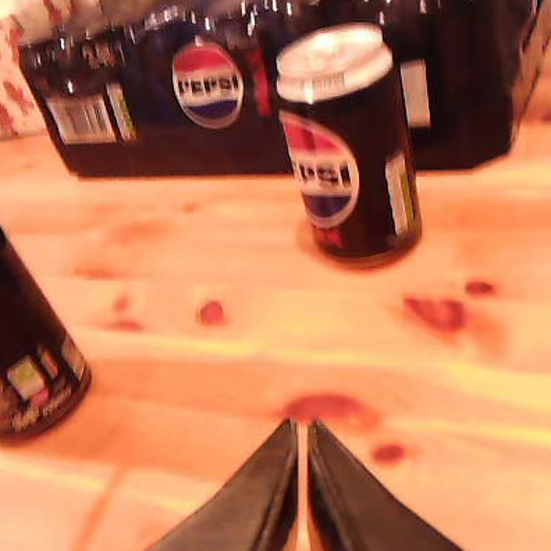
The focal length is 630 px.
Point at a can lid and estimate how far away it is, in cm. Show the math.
Pixel: (340, 60)
Endpoints: (279, 75), (387, 48)
Size in pixels = √((387 - 279)² + (75 - 48)²) = 111 px
True size ≈ 5.4 cm
Depth = focal length × true size / size in pixels = 630 × 5.4 / 111 = 30.6 cm
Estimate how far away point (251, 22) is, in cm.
41.4
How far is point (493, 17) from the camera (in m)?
0.367
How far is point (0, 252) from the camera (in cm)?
27.7
